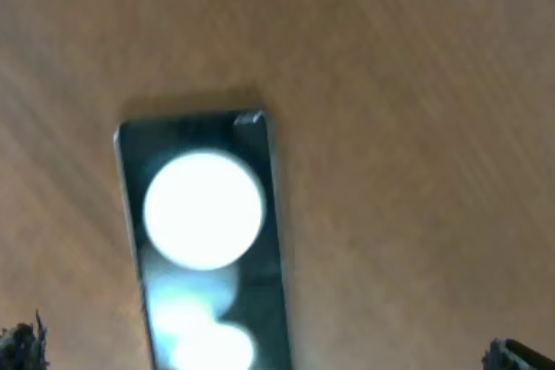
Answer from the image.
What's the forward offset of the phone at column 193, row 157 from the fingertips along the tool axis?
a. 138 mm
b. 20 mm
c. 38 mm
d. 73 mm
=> a. 138 mm
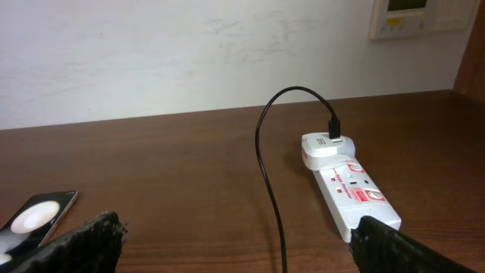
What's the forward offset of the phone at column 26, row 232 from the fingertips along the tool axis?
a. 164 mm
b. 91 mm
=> a. 164 mm
